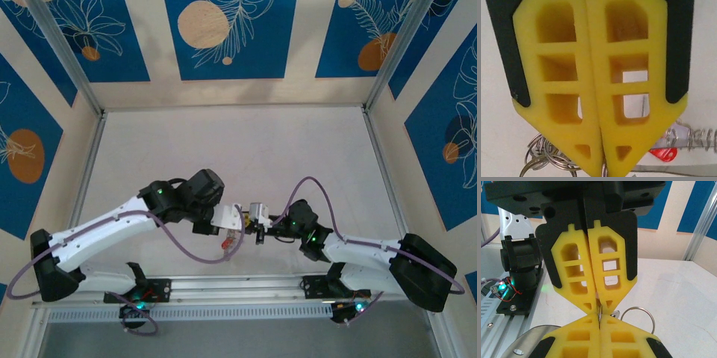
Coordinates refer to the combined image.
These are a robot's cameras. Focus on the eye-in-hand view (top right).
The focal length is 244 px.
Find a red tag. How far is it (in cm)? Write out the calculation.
Pixel: (662, 155)
Edge pixels: (653, 155), (676, 155)
Size in pixels = 676 − 653 = 23 px
Real size ≈ 2.5 cm
Depth = focal length × real size / size in pixels = 244 × 2.5 / 23 = 26.5 cm
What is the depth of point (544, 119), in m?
0.073
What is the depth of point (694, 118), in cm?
26.1
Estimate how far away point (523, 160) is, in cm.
32.0
